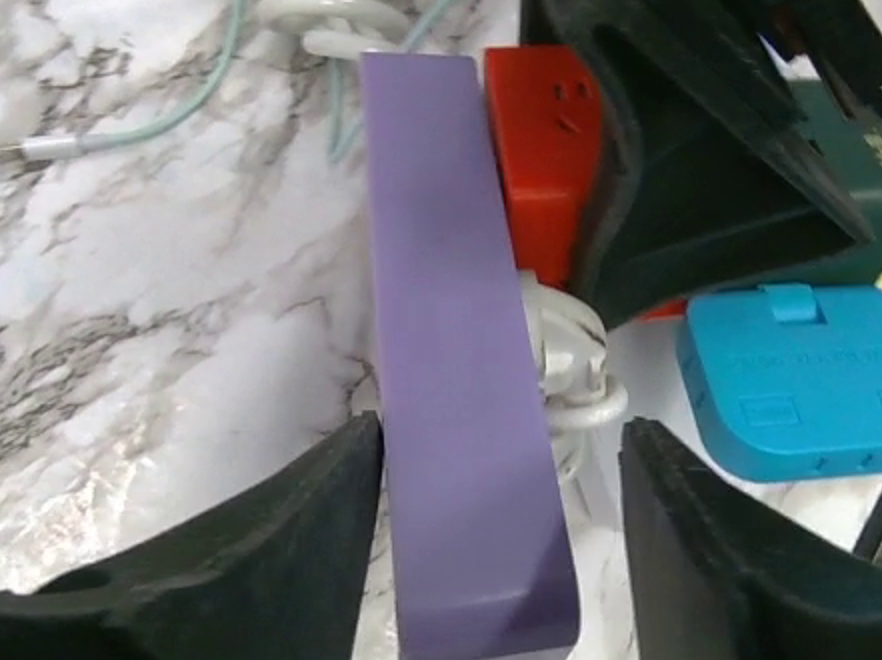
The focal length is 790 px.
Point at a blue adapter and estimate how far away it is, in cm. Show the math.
Location: (813, 383)
Edges: (807, 286), (824, 477)
Apparent size = √((824 - 807)² + (477 - 286)²) = 192 px
Physical size ≈ 5.2 cm
Depth = focal length × physical size / apparent size = 790 × 5.2 / 192 = 21.4 cm
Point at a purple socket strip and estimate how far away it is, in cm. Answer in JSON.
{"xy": [485, 573], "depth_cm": 13.2}
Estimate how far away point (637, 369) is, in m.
0.288
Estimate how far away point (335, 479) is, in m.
0.112
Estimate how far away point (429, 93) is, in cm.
20.0
